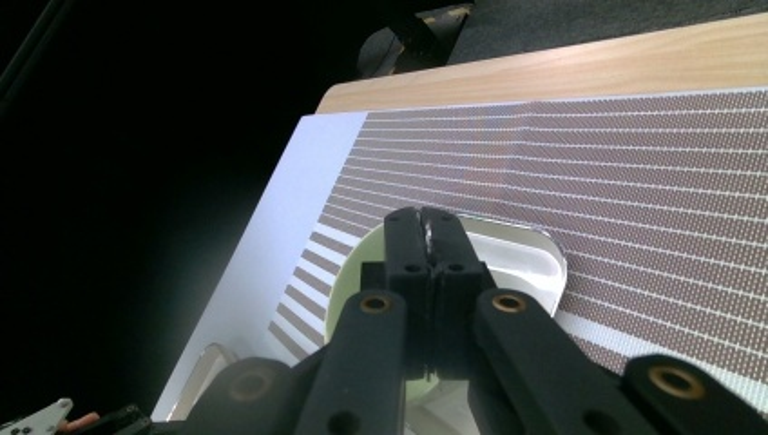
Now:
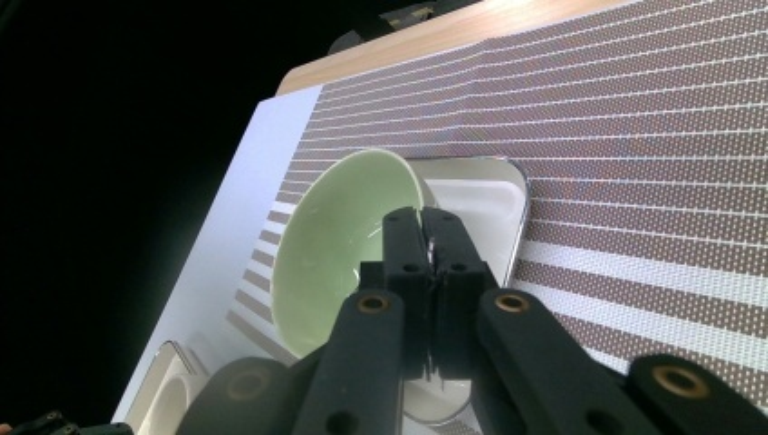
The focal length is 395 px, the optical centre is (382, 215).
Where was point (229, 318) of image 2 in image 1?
[270, 328]
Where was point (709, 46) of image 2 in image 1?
[746, 155]
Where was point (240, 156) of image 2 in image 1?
[281, 169]
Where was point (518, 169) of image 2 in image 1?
[555, 242]
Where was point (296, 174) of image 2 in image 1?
[339, 200]
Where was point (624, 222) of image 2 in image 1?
[651, 310]
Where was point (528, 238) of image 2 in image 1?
[561, 308]
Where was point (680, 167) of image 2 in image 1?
[708, 269]
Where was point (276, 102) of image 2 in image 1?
[319, 120]
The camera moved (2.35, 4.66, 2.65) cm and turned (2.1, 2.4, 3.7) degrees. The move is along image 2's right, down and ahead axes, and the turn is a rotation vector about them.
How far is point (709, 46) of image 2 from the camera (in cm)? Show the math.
In image 1: (746, 155)
Lens distortion: small
Corrected for the turn = (746, 155) rotated by (-2.1, -2.4, -3.7) degrees = (711, 150)
Disparity in y = 150 - 46 = 104 px
Pixels from centre = 150 - 215 = -65 px
Depth = (focal length * move down - pixels from centre * move ahead) / disparity = (395 * 4.66 - (-65) * 2.65) / 104 = (1840.7 - (-172.25)) / 104 = 2012.95 / 104 = 19.4 cm
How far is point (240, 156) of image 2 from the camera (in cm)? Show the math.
In image 1: (281, 169)
Lens distortion: small
Corrected for the turn = (281, 169) rotated by (-2.1, -2.4, -3.7) degrees = (261, 190)
Disparity in y = 190 - 156 = 34 px
Pixels from centre = 190 - 215 = -25 px
Depth = (focal length * move down - pixels from centre * move ahead) / disparity = (395 * 4.66 - (-25) * 2.65) / 34 = (1840.7 - (-66.25)) / 34 = 1906.95 / 34 = 56.1 cm
